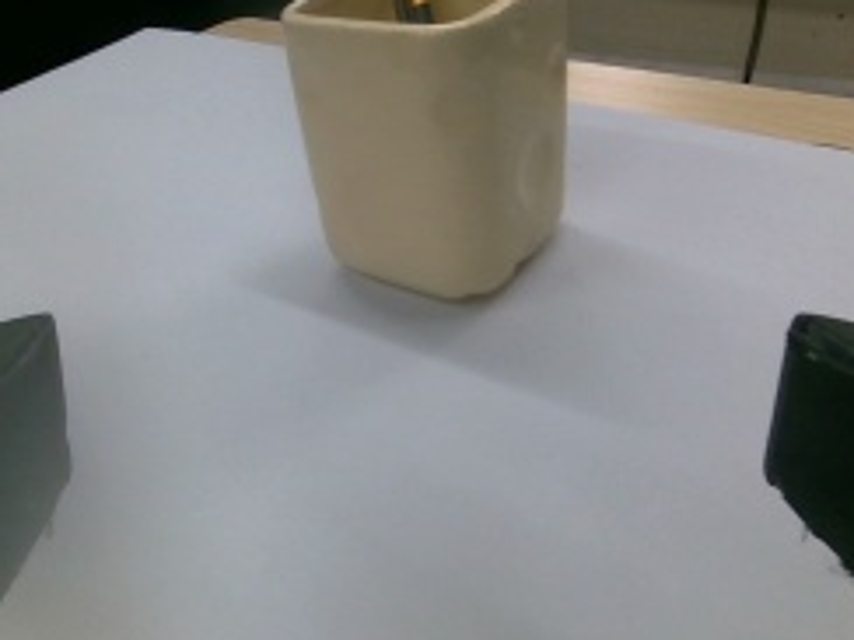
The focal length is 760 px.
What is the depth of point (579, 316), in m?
0.279
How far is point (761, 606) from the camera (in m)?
0.183
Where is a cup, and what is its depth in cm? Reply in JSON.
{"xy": [435, 120], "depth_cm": 24.3}
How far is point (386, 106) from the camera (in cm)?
25.0
